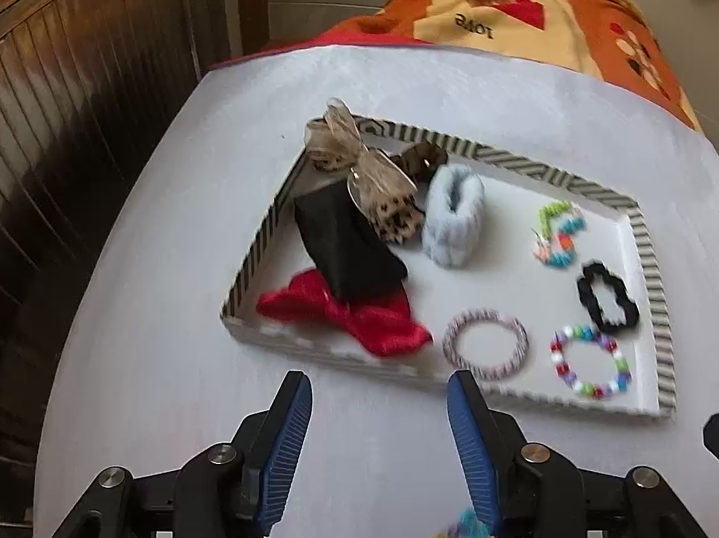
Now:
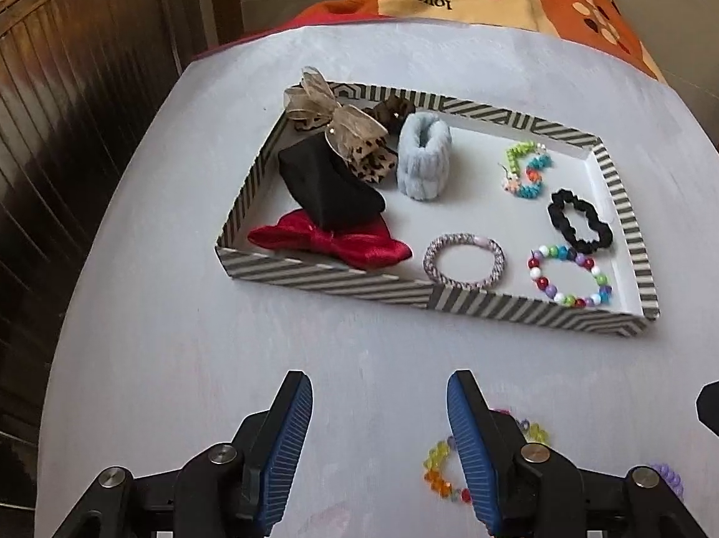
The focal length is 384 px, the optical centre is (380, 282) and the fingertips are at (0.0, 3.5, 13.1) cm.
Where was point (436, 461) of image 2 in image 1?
out of view
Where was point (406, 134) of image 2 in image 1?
[436, 192]
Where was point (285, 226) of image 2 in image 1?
[298, 290]
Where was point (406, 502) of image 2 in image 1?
out of view
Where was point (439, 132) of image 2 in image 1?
[472, 193]
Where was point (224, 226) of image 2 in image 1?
[232, 289]
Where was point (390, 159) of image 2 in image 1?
[416, 218]
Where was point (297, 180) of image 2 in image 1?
[313, 234]
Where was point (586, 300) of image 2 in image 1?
[604, 389]
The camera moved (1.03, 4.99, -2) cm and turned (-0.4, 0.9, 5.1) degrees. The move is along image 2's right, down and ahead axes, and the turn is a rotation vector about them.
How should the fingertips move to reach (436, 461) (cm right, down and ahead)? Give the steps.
In image 1: out of view, so can't triangulate
Depth ≈ 20.8 cm
Right of the camera ≈ 3.3 cm
Down from the camera ≈ 10.6 cm
From the fingertips = (right, down, depth) - fingertips = (3.3, 10.6, 20.8) - (0.0, 3.5, 13.1) = (3.3, 7.1, 7.7) cm
Between the fingers? no
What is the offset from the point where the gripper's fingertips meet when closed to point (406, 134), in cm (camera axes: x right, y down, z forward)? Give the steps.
In image 1: (436, 192)
Lens distortion: too large to triangulate
Depth ≈ 29.6 cm
Right of the camera ≈ 2.1 cm
Down from the camera ≈ -12.1 cm
From the fingertips = (right, down, depth) - fingertips = (2.1, -12.1, 29.6) - (0.0, 3.5, 13.1) = (2.1, -15.6, 16.5) cm
Between the fingers? no
